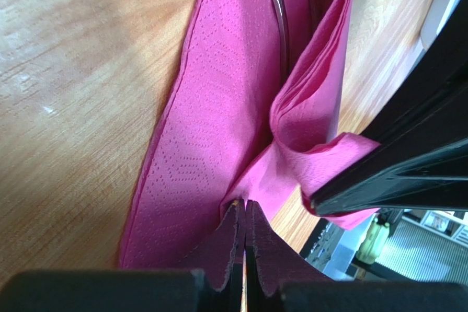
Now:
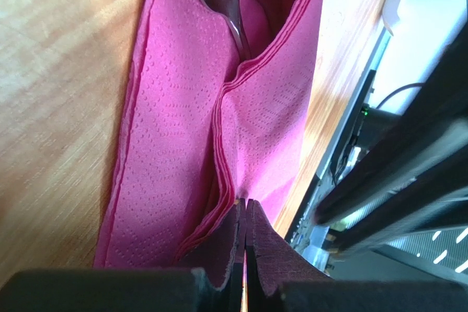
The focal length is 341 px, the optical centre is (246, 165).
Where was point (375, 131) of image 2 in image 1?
hidden
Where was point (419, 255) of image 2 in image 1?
hidden
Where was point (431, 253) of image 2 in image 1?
out of view
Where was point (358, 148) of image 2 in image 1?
hidden
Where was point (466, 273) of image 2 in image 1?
out of view
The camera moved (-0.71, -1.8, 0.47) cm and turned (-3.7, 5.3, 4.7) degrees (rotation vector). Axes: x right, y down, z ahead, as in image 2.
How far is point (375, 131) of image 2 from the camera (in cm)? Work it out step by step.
Same point in image 1: hidden, so can't triangulate
Depth by eye: about 48.1 cm
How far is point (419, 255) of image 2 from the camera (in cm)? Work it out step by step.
Same point in image 1: hidden, so can't triangulate
Depth by eye: about 384.0 cm
